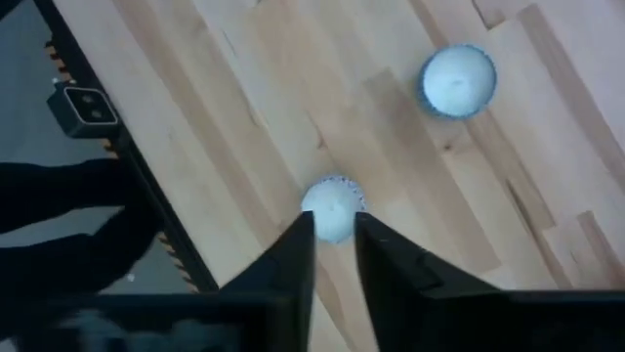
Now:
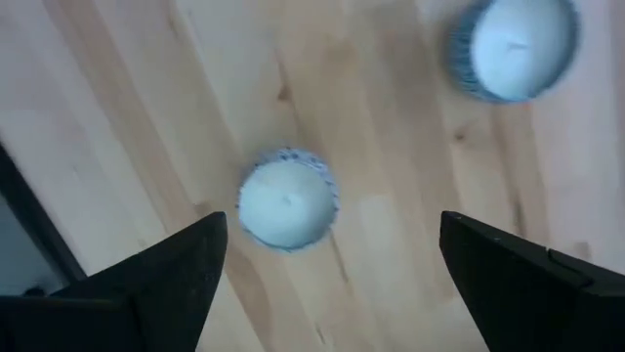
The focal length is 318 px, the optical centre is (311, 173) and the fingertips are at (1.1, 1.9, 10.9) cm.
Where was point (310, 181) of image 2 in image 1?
[344, 193]
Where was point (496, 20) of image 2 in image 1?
[437, 69]
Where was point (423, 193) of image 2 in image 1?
[430, 190]
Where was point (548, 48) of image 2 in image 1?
[479, 79]
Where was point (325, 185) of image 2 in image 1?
[354, 194]
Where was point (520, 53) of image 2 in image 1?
[461, 86]
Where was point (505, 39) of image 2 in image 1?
[447, 80]
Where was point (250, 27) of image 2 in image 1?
[294, 110]
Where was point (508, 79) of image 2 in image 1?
[459, 103]
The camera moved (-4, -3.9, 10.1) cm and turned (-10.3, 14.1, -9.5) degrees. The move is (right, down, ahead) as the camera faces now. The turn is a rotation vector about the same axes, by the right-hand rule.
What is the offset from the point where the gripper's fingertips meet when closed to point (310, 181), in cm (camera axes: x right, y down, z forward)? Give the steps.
In image 1: (344, 193)
Lens distortion: small
Without the rotation = (344, 193) rotated by (10.3, -14.1, 9.5) degrees = (266, 134)
Shift in y = 134 - 181 = -47 px
Pixels from centre = 134 - 173 = -39 px
Depth = (focal length · move down - pixels from centre · move ahead) / shift = (318 · (-3.9) - (-39) · 10.1) / (-47) = (-1240.2 - (-393.9)) / (-47) = -846.3 / (-47) = 18.0 cm
Right of the camera = (x - centre x) · depth / focal length = (310 - 311) · 18.0 / 318 = -0.1 cm
Down from the camera = (y - centre y) · depth / focal length = (181 - 173) · 18.0 / 318 = 0.5 cm
From the fingertips = (right, down, depth) - fingertips = (-0.1, 0.5, 18.0) - (1.1, 1.9, 10.9) = (-1.2, -1.4, 7.1) cm
Between the fingers? no
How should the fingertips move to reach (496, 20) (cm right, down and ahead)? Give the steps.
In image 1: (437, 69)
Lens distortion: small
Without the rotation = (437, 69) rotated by (10.3, -14.1, 9.5) degrees = (378, 28)
Shift in x = 378 - 496 = -118 px
Pixels from centre = 378 - 311 = 67 px
Depth = (focal length · move right - pixels from centre · move ahead) / shift = (318 · (-4) - 67 · 10.1) / (-118) = (-1272 - 676.7) / (-118) = -1948.7 / (-118) = 16.5 cm
Right of the camera ≈ 9.8 cm
Down from the camera ≈ -8.1 cm
From the fingertips = (right, down, depth) - fingertips = (9.8, -8.1, 16.5) - (1.1, 1.9, 10.9) = (8.7, -10.0, 5.6) cm
Between the fingers? no
